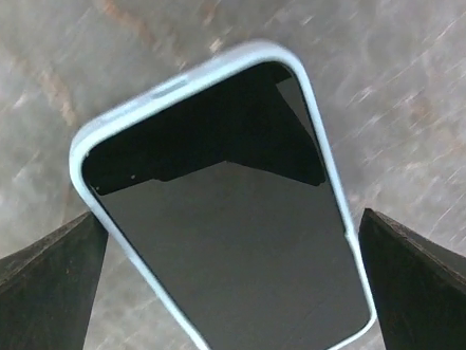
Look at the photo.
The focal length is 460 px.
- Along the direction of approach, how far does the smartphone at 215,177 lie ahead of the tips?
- about 1.2 centimetres
